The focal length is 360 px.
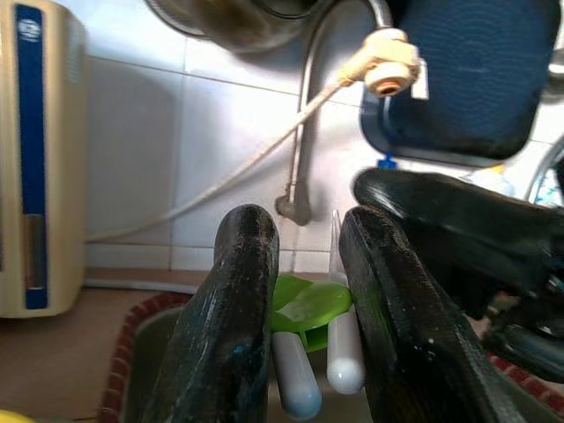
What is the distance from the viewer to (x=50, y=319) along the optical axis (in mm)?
358

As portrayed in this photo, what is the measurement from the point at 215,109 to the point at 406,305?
0.48m

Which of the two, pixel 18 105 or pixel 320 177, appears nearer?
pixel 18 105

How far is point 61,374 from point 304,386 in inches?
12.12

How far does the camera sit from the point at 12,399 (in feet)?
0.85

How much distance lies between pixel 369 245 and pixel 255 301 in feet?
0.10

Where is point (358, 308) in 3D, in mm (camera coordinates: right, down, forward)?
(17, 23, 83)

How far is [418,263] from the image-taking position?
0.237 ft

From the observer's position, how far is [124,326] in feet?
1.21

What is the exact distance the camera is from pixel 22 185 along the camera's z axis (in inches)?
11.50

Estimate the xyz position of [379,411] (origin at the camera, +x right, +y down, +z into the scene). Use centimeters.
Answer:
(1.8, 3.8, 6.6)

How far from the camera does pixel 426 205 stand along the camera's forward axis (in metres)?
0.14

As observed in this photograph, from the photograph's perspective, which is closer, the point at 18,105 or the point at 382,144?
the point at 18,105

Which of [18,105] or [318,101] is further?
[318,101]

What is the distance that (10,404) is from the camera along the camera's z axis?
10.10 inches

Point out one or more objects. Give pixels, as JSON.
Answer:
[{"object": "green clip", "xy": [303, 305]}]

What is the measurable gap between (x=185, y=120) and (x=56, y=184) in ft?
0.72

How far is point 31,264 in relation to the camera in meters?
0.31
